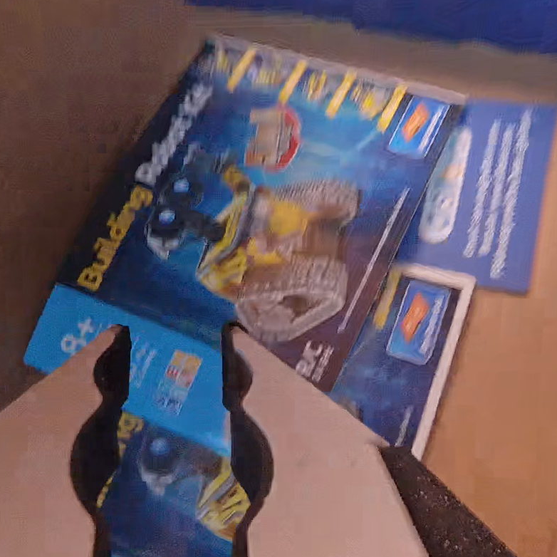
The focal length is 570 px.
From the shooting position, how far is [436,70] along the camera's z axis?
0.982 ft

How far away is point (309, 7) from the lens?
310mm

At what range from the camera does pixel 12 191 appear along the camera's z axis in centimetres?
21.4

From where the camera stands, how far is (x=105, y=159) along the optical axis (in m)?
0.271

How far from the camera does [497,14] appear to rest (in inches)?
11.34
